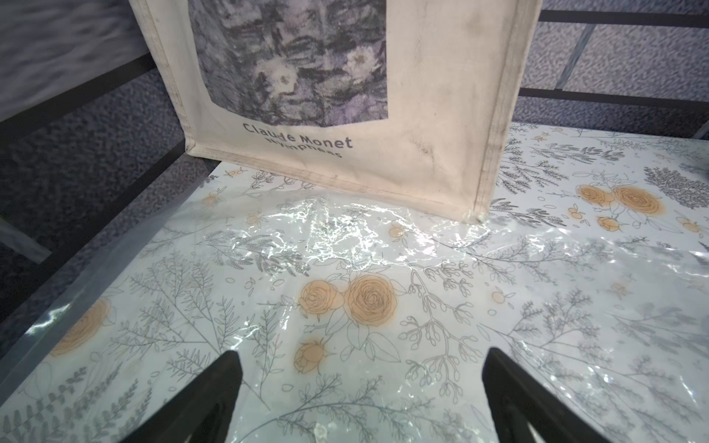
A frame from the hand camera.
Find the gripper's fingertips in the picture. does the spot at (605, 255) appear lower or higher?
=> higher
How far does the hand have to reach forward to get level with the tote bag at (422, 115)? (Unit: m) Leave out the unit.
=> 0.144
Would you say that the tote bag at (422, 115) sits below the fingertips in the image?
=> no
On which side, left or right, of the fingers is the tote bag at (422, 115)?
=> right
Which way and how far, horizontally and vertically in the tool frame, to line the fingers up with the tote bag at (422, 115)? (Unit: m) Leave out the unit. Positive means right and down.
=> 0.050, -0.068
